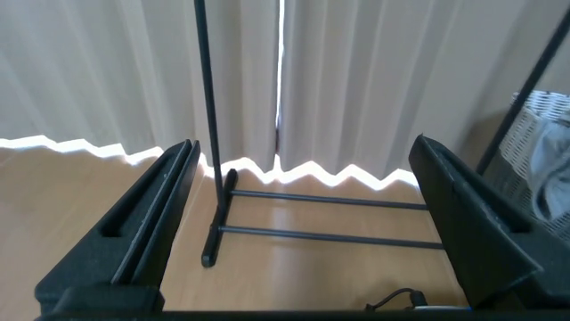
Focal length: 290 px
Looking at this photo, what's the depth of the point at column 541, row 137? approx. 60.5 centimetres
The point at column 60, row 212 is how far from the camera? approx. 98.2 centimetres
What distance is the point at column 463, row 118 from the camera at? approx. 93.3 centimetres
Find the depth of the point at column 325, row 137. approx. 105.2 centimetres
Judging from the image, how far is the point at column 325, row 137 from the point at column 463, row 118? approx. 44.8 centimetres
